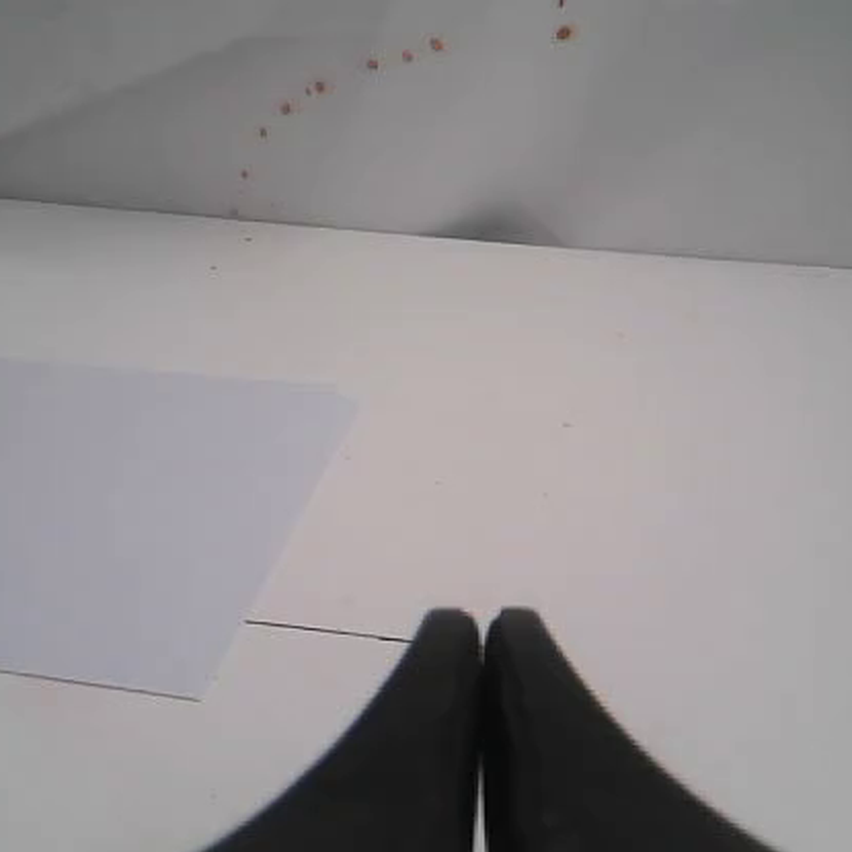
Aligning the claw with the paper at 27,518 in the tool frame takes 18.2 cm left and 10.2 cm down.
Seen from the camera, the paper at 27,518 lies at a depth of 42.5 cm.
